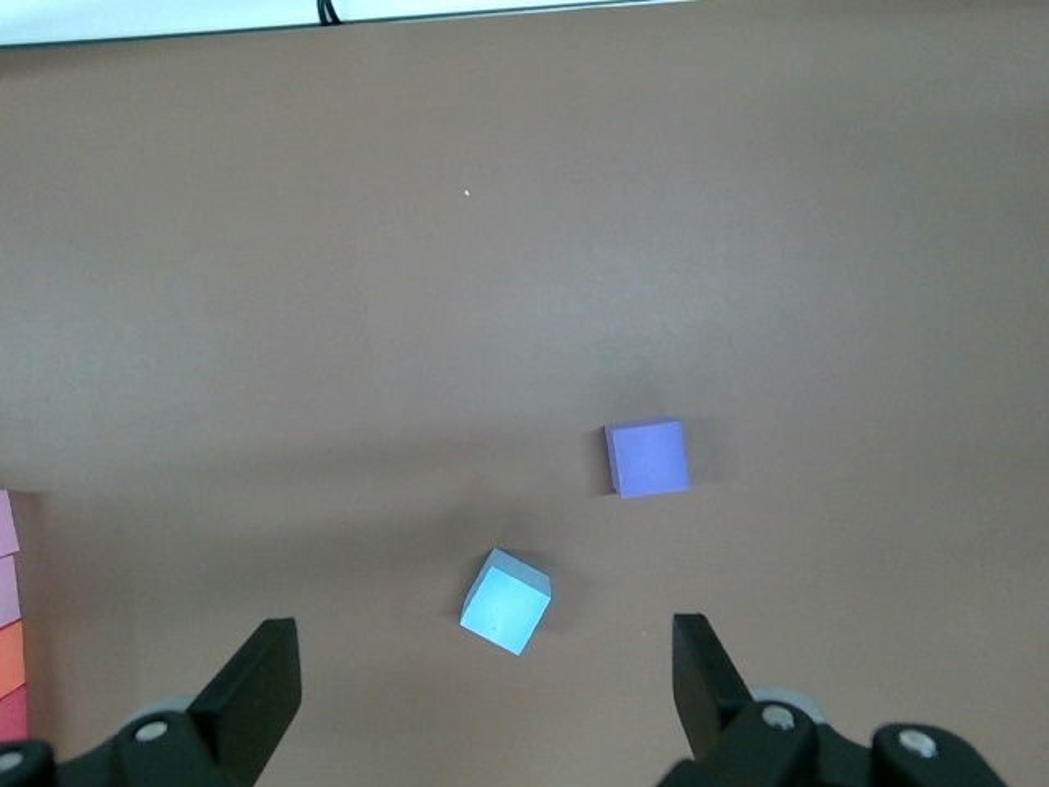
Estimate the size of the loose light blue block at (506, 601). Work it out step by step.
Real span ≈ 7.4 cm
Edge pixels: (486, 640), (526, 565)
Apparent span = sqrt((526 - 486)^2 + (640 - 565)^2) = 85 px
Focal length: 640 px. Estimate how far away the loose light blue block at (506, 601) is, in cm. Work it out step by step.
Distance = focal length * real span / apparent span = 640 * 7.4 / 85 = 55.7 cm
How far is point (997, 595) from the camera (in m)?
0.611
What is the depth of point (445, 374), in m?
0.600
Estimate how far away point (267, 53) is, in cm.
58.7
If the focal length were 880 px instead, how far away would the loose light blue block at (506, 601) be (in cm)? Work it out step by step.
Distance = focal length * real span / apparent span = 880 * 7.4 / 85 = 76.6 cm
